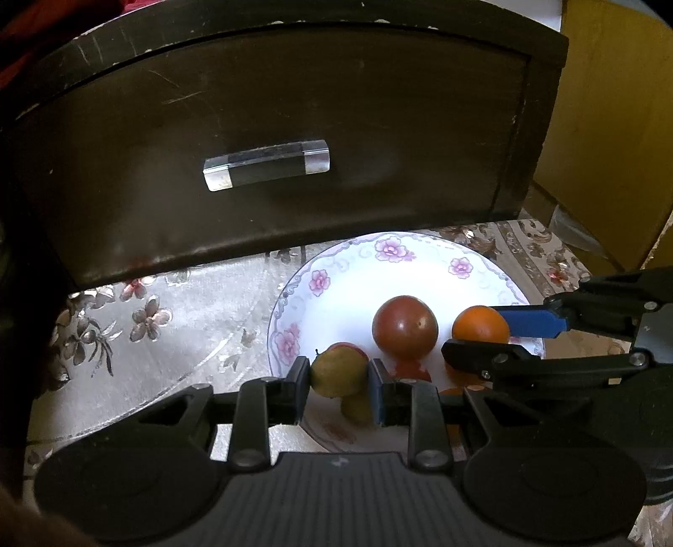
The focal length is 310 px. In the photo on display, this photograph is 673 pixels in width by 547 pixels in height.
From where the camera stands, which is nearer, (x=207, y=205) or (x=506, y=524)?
(x=506, y=524)

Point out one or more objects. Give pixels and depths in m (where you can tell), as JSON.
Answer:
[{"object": "greenish-brown kiwi", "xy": [336, 372], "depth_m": 0.141}, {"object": "yellow cardboard box", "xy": [609, 126]}, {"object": "large dark red tomato", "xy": [404, 327], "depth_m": 0.182}, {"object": "white floral plate", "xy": [361, 269], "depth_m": 0.247}, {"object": "metal handle", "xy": [266, 165], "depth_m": 0.204}]

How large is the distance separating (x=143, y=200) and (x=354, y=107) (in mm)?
179

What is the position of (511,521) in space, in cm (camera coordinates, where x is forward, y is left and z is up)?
(3.8, -3.0, -4.0)

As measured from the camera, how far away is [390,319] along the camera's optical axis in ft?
0.608

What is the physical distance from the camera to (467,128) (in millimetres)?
229

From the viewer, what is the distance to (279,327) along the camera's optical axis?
0.199 m

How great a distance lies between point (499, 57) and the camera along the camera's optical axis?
178 millimetres

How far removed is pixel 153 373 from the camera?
8.01 inches

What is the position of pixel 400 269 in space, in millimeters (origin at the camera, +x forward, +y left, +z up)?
(250, -50, 18)

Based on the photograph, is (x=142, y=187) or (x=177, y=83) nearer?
(x=177, y=83)

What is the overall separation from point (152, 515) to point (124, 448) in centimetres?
2.3

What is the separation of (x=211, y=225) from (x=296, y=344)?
0.129 m

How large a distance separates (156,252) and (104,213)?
0.063m

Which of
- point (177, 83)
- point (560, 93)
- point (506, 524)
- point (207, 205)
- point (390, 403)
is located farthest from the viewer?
point (560, 93)

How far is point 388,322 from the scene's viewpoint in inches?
7.31

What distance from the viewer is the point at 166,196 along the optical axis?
0.703 feet

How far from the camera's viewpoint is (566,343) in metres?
0.212
